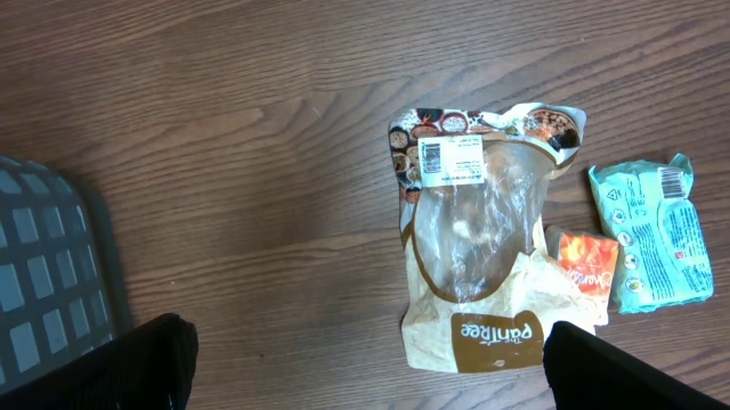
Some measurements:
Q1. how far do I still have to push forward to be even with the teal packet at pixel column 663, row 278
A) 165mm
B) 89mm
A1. A

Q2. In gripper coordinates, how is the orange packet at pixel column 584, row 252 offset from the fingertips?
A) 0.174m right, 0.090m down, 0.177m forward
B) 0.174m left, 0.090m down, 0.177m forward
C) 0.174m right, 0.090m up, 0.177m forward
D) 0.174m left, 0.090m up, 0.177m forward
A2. A

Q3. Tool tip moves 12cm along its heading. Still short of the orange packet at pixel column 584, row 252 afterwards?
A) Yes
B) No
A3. A

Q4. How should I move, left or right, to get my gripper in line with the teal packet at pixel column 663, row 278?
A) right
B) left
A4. A

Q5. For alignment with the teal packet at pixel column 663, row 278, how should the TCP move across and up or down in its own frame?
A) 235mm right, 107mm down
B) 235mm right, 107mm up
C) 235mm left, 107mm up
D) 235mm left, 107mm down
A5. A

